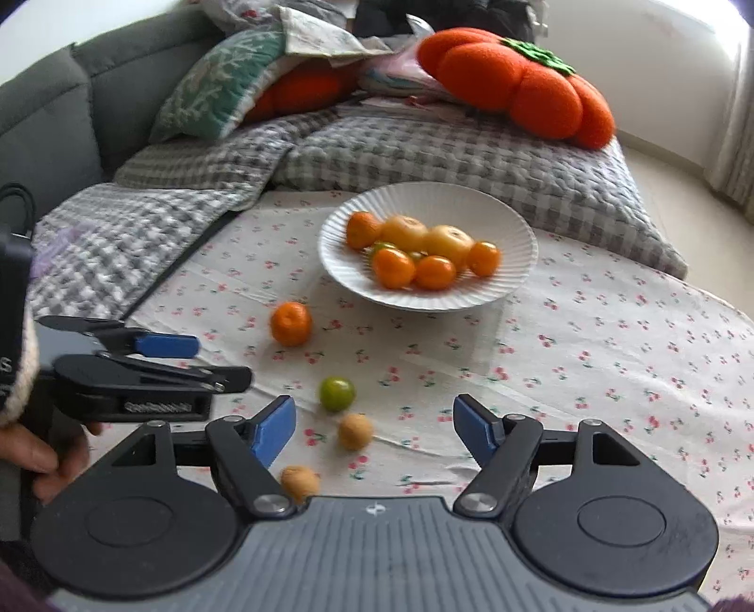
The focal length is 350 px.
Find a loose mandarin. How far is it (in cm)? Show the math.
Position in the image: (291, 323)
Endpoints: (290, 301), (290, 347)
Size in pixels = 347 − 301 = 46 px
Physical size ≈ 4.0 cm
Depth = focal length × physical size / size in pixels = 350 × 4.0 / 46 = 30.4 cm
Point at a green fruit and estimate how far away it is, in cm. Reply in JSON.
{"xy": [337, 393], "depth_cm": 25.0}
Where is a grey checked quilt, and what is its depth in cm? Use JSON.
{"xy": [424, 146], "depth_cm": 43.2}
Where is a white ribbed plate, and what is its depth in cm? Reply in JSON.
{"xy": [340, 273], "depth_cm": 30.5}
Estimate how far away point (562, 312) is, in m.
0.308
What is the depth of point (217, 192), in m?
0.455
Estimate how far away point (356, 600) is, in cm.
3.6
